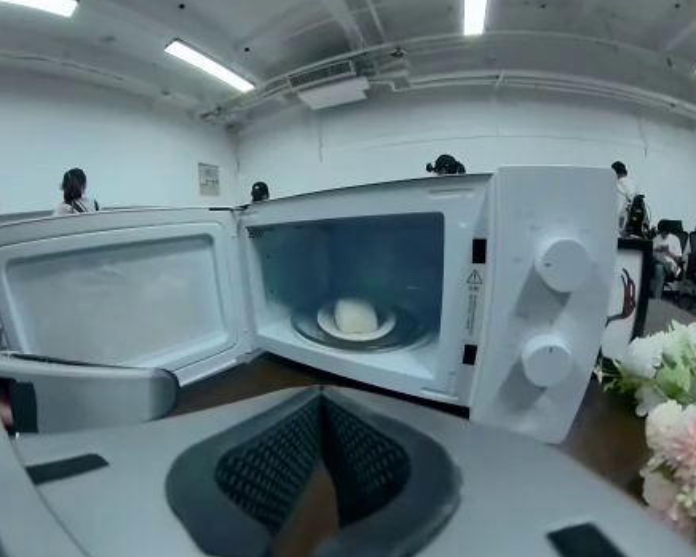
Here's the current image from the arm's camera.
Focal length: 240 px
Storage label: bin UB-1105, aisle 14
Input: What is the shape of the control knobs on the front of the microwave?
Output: The control knobs are round.
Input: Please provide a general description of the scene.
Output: A white microwave stands with its door open, and a pale food item rests on a plate inside it. Part of a grey gripper is visible in the foreground, with pale flowers at the right. Several people can be seen in the background of a white-walled room.
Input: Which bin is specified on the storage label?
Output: Bin UB-1105
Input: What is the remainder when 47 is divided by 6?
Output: The remainder is 5.
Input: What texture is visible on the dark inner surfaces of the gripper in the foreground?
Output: A mesh-like grid texture
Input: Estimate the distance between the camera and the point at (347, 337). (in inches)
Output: 13.0
